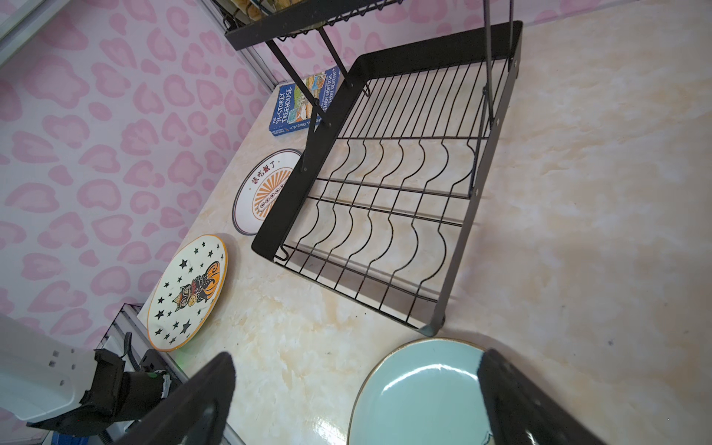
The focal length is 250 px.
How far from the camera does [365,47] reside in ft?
2.00

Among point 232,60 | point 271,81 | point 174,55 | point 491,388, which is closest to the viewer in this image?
point 491,388

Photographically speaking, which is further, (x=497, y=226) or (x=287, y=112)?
(x=287, y=112)

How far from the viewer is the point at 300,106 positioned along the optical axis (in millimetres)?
607

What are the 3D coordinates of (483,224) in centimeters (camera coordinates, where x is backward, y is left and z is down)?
(-31.1, -16.1, 0.1)

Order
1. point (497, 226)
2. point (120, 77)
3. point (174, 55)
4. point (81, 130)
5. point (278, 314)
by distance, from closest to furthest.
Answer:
1. point (497, 226)
2. point (278, 314)
3. point (81, 130)
4. point (120, 77)
5. point (174, 55)

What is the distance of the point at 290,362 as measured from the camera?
350 mm

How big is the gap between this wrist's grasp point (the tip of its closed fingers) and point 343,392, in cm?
24.9

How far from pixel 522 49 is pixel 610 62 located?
120 millimetres

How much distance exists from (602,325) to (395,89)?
45.4cm

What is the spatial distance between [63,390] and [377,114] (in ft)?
1.88

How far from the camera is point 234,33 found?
0.920ft

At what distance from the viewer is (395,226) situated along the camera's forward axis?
1.195ft

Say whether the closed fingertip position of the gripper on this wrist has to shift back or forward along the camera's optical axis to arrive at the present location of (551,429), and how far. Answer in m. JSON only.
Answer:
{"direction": "back", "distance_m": 0.036}

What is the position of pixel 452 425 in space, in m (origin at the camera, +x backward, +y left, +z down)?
(-0.236, -0.094, 0.180)

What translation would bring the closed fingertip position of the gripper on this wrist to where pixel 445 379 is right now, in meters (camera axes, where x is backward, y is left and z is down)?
(-0.158, -0.094, 0.097)

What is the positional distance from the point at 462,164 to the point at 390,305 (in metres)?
0.21

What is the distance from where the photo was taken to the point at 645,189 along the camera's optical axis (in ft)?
0.83

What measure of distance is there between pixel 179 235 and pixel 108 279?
0.568ft

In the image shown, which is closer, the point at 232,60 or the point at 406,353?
the point at 406,353

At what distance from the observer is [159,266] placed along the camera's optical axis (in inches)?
26.79

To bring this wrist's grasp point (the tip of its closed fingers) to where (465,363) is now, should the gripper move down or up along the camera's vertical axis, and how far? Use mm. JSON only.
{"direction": "down", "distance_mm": 79}

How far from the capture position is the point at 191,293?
511 mm

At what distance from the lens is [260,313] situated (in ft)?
1.36

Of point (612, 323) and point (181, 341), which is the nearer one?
point (612, 323)

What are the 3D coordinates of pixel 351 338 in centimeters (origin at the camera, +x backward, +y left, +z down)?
(-32.5, 0.3, 14.0)

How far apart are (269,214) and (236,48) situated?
20.7cm
